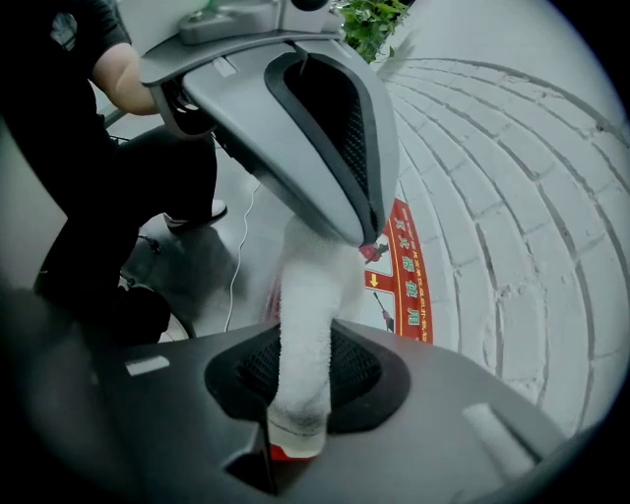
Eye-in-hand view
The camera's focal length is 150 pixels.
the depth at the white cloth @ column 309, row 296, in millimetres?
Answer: 85 mm
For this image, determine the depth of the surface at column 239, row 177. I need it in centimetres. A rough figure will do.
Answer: 87 cm
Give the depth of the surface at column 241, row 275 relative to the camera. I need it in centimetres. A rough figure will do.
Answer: 64 cm
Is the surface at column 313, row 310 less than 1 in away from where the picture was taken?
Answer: no
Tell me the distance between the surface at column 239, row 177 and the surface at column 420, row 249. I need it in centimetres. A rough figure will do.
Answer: 104 cm
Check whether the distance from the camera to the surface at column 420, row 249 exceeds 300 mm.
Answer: no
